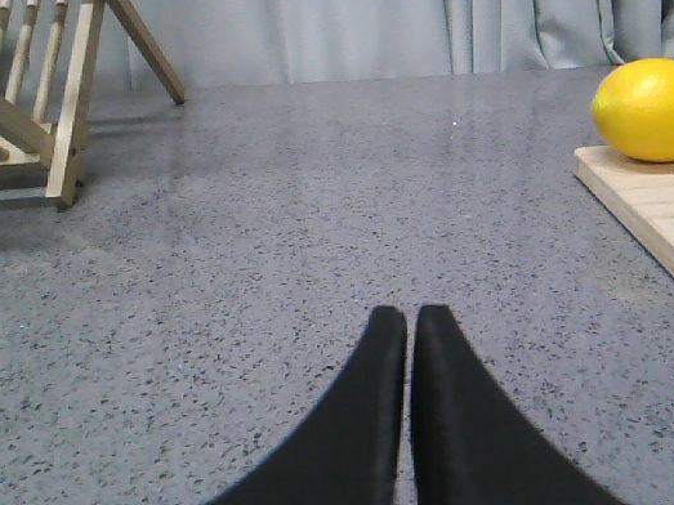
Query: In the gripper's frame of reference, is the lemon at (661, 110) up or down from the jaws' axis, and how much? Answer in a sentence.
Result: Go 26 millimetres down.
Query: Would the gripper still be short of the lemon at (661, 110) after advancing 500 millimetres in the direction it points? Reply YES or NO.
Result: NO
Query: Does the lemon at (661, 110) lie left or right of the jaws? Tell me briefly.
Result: Hmm, right.
